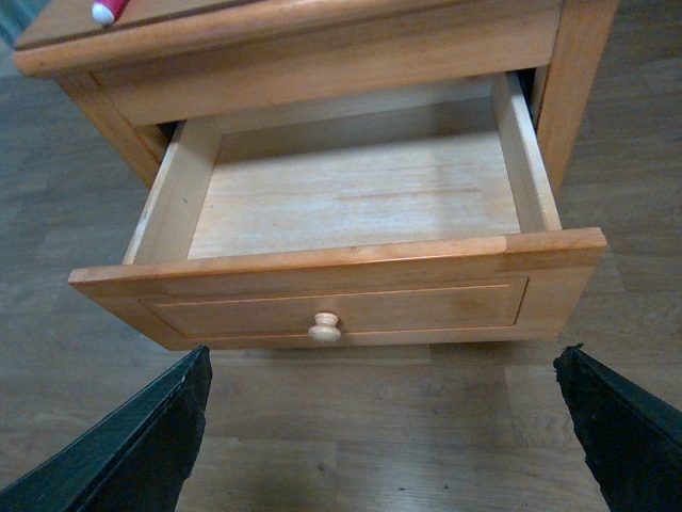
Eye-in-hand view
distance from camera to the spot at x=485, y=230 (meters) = 0.386
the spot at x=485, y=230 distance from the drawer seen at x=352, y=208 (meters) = 0.132
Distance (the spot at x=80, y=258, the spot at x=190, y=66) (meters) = 0.719
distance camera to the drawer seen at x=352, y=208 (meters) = 0.433
